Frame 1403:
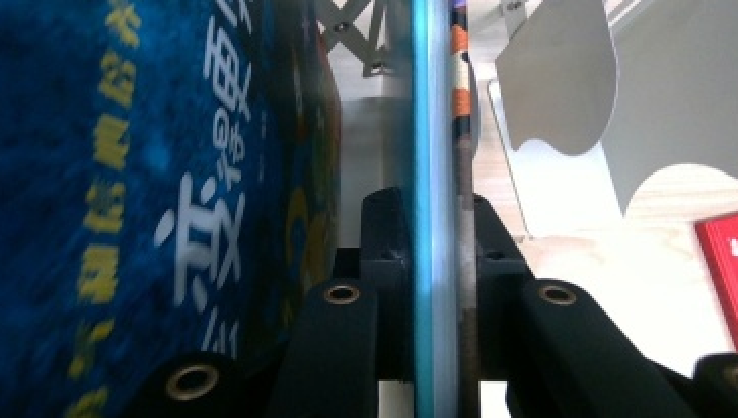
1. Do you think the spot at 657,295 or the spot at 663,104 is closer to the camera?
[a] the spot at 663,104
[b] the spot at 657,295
a
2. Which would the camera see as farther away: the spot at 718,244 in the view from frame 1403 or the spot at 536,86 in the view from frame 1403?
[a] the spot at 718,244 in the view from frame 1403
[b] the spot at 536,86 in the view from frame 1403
a
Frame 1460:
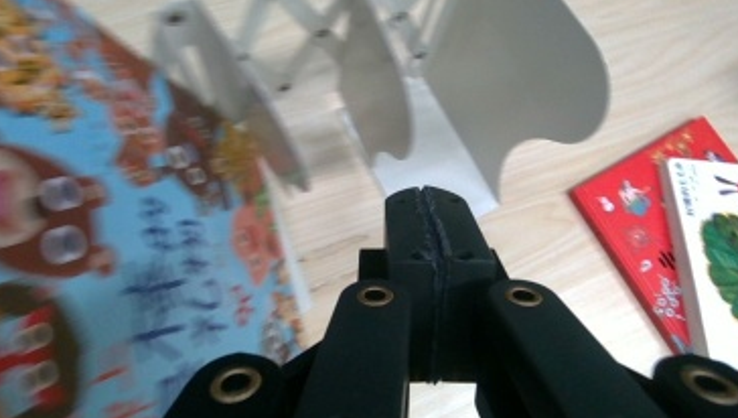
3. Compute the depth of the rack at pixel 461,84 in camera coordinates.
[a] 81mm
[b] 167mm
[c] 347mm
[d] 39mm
c
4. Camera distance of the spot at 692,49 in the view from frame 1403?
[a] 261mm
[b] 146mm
a
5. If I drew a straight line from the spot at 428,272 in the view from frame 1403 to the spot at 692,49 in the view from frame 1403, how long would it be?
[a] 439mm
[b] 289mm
b
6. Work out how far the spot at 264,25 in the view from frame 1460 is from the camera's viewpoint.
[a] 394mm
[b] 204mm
a
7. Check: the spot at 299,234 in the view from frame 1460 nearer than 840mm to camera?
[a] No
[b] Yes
b
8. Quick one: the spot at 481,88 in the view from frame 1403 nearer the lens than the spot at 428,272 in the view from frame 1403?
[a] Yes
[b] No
b
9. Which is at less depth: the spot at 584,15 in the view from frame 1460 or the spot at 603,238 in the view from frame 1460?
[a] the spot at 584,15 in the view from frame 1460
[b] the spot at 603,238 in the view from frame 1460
b
